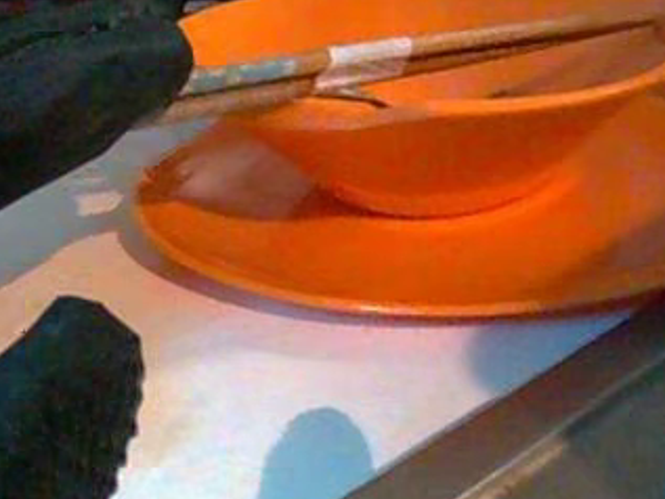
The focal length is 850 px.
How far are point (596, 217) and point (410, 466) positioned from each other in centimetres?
12.3

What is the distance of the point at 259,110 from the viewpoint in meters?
0.238

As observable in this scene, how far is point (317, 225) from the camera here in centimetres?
29.6

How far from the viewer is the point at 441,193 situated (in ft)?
0.872

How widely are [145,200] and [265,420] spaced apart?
11.8cm

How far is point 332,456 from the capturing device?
0.211 metres

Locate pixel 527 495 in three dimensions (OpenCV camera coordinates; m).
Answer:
(0.044, 0.056, 0.188)

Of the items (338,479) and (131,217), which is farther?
(131,217)

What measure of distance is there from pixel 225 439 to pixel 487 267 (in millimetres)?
97

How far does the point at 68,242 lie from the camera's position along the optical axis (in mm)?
325

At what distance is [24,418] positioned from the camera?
7.4cm

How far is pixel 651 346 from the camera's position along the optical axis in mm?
226

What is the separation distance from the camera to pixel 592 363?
8.78 inches

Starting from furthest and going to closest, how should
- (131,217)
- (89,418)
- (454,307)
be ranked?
(131,217) > (454,307) > (89,418)

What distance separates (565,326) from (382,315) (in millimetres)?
55

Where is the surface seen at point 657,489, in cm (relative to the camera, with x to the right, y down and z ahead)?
(7.5, 5.5, 18.8)

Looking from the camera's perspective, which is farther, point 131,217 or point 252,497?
point 131,217

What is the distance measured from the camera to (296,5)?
0.360 metres

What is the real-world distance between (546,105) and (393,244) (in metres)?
0.080

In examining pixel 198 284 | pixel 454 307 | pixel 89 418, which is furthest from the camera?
pixel 198 284

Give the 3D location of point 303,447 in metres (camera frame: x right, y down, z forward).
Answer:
(-0.008, 0.051, 0.215)

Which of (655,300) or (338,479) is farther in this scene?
(655,300)

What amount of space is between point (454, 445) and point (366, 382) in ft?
0.123
